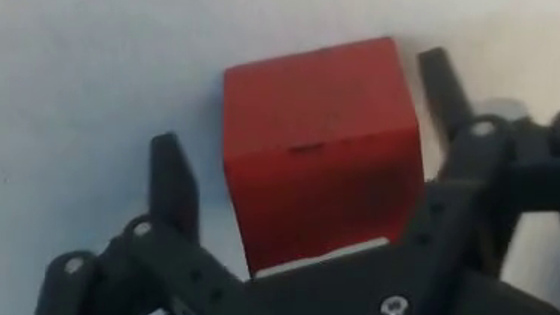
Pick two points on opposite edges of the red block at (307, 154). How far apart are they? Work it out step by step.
Physical size ≈ 4.8 cm
Endpoints: (225, 174), (417, 129)
Size in pixels = √((417 − 225)² + (174 − 129)²) = 197 px
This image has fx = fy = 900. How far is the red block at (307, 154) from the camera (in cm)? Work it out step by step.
Depth = focal length × physical size / size in pixels = 900 × 4.8 / 197 = 21.9 cm
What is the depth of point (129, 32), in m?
0.261
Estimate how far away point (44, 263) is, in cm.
31.6
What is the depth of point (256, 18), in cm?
25.7
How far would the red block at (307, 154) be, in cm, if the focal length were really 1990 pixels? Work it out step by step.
Depth = focal length × physical size / size in pixels = 1990 × 4.8 / 197 = 48.5 cm
